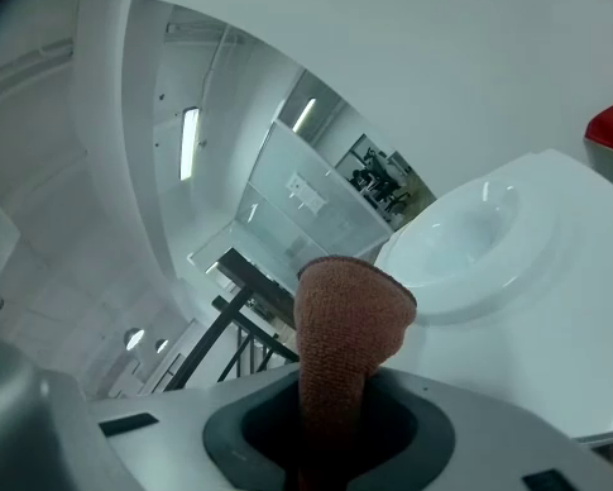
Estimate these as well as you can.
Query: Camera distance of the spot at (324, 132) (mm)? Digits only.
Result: 5301
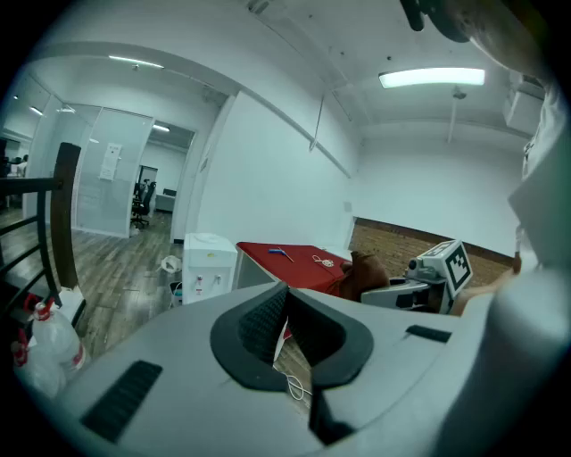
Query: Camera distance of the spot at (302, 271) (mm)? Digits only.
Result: 937
